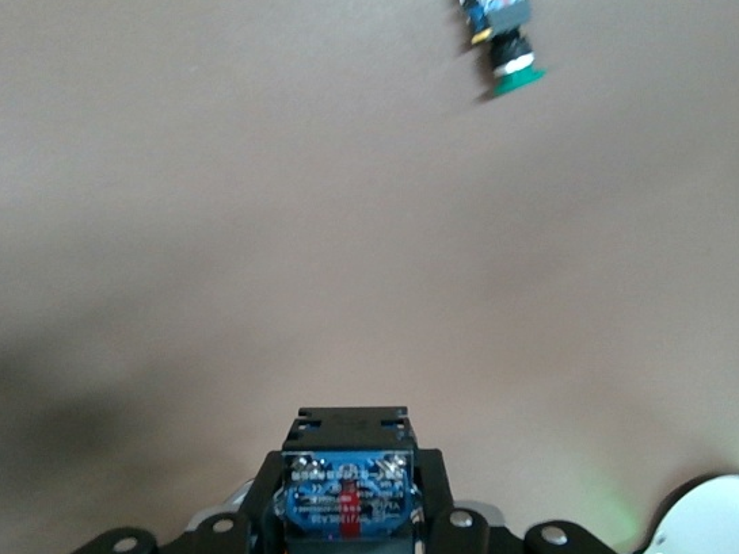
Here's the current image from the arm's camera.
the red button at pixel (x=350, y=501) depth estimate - 131 millimetres
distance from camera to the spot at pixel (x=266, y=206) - 383 millimetres
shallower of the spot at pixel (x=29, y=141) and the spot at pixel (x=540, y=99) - The spot at pixel (x=29, y=141)
